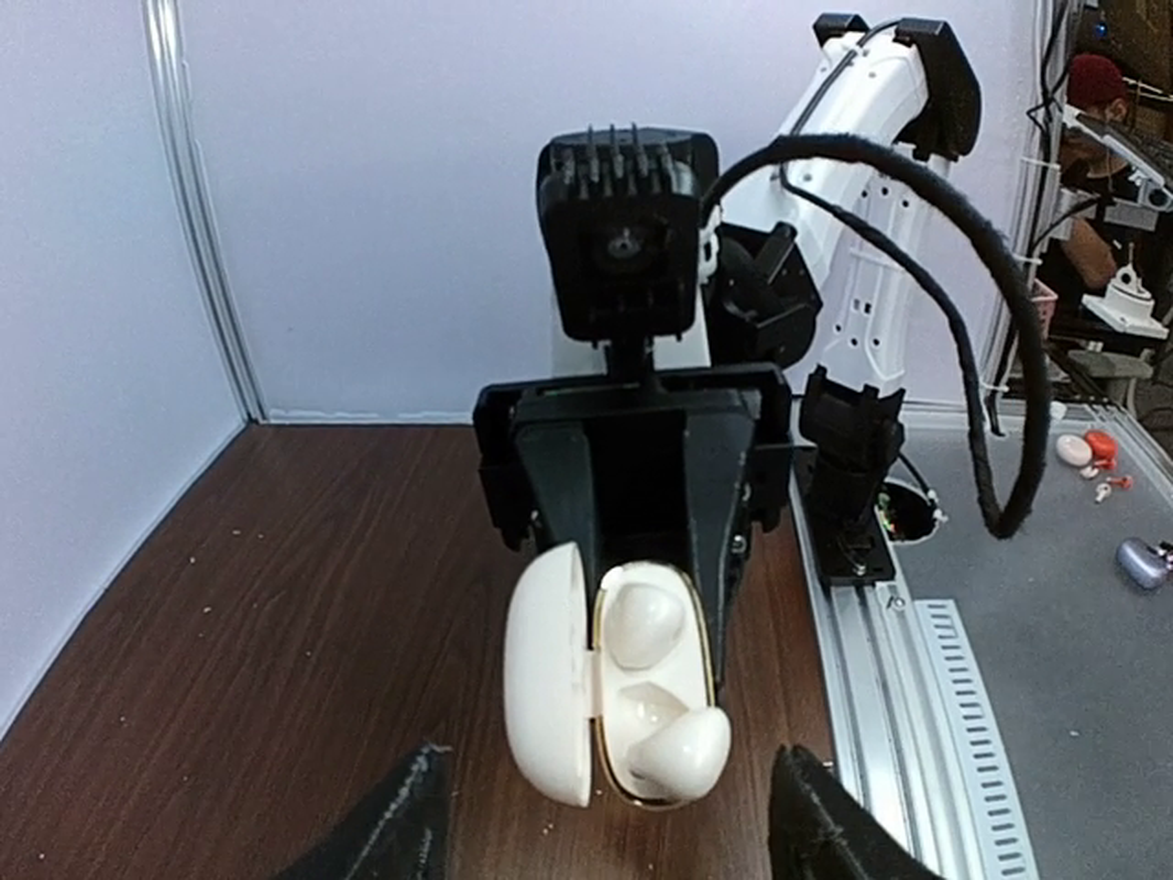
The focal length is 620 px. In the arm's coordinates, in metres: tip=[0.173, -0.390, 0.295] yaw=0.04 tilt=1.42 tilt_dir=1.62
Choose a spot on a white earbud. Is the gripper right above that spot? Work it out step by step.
White earbud: pixel (682, 756)
Where the gripper would land: (610, 793)
Error right in the image ≈ 0.012 m
Error up in the image ≈ 0.006 m
Image right, in the arm's axes = (cos(yaw), sin(yaw)) = (cos(0.04), sin(0.04)) = (0.999, 0.040)
Image up, in the arm's axes = (-sin(yaw), cos(yaw)) = (-0.040, 0.999)
Move = error right × image right + error up × image up = 0.012 × (0.999, 0.040) + 0.006 × (-0.040, 0.999) = (0.012, 0.006) m
Goal = tip + move = (0.173, -0.390) + (0.012, 0.006) = (0.185, -0.384) m
Length of the move = √(0.012² + 0.006²) = 0.013 m
Lined up (within 0.02 m)? 0.013 < 0.02, so yes
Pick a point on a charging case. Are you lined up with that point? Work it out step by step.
Charging case: pixel (569, 686)
Where the gripper would land: (610, 793)
Error right in the image ≈ -0.007 m
Error up in the image ≈ 0.016 m
Image right, in the arm's axes = (cos(yaw), sin(yaw)) = (cos(0.04), sin(0.04)) = (0.999, 0.040)
Image up, in the arm's axes = (-sin(yaw), cos(yaw)) = (-0.040, 0.999)
Move = error right × image right + error up × image up = -0.007 × (0.999, 0.040) + 0.016 × (-0.040, 0.999) = (-0.008, 0.016) m
Goal = tip + move = (0.173, -0.390) + (-0.008, 0.016) = (0.165, -0.374) m
Length of the move = √((-0.008)² + 0.016²) = 0.018 m
Lined up (within 0.02 m)? 0.018 < 0.02, so yes
